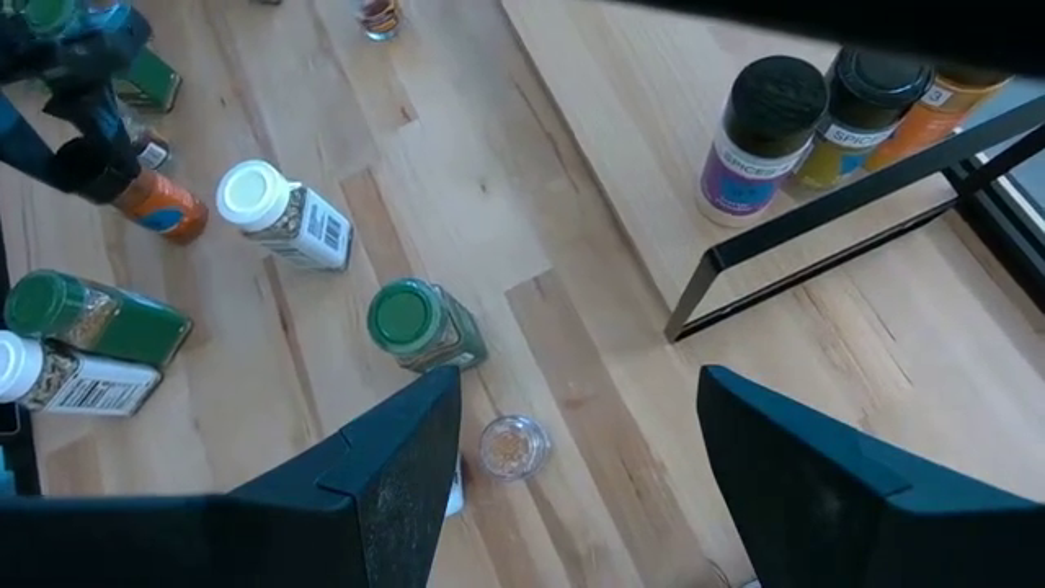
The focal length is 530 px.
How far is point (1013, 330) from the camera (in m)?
0.349
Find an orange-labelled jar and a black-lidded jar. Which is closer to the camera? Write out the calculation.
Orange-labelled jar: pixel (154, 203), depth ≈ 40.9 cm
Black-lidded jar: pixel (778, 95), depth ≈ 25.2 cm
Comparison: 25.2 < 40.9
Closer: black-lidded jar
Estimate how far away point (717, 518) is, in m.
0.346
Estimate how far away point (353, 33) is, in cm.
50.2
